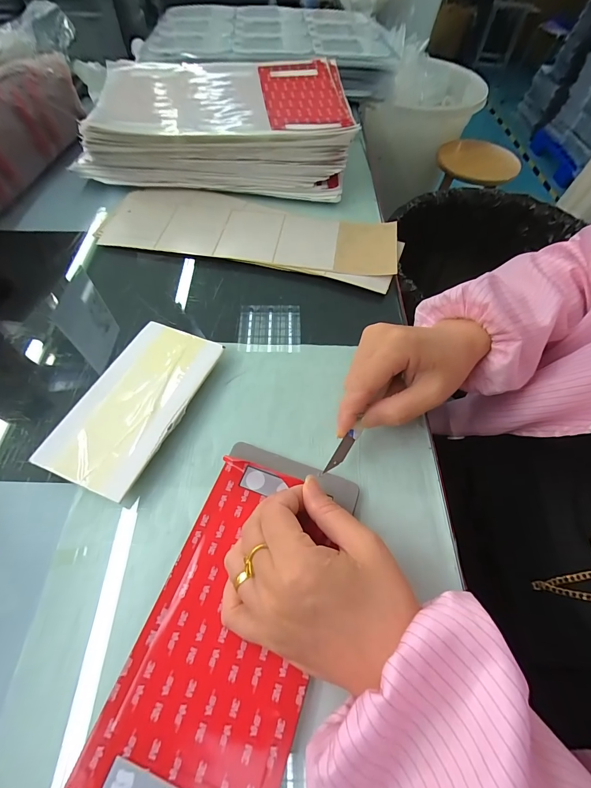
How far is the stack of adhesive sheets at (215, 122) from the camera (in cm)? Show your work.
Endpoints: (91, 113), (357, 133)
Physical span ≈ 36.5 cm
Span in pixels = √((357 − 91)² + (133 − 113)²) = 267 px
Focal length ≈ 340 px
Distance = focal length × physical span / span in pixels = 340 × 36.5 / 267 = 46.5 cm
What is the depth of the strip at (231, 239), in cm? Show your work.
Endpoints: (115, 210), (398, 261)
Physical span ≈ 33.6 cm
Span in pixels = √((398 − 115)² + (261 − 210)²) = 288 px
Distance = focal length × physical span / span in pixels = 340 × 33.6 / 288 = 39.7 cm
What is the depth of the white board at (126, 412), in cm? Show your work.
Endpoints: (187, 333), (73, 483)
Physical span ≈ 15.7 cm
Span in pixels = √((187 − 73)² + (483 − 333)²) = 188 px
Distance = focal length × physical span / span in pixels = 340 × 15.7 / 188 = 28.4 cm
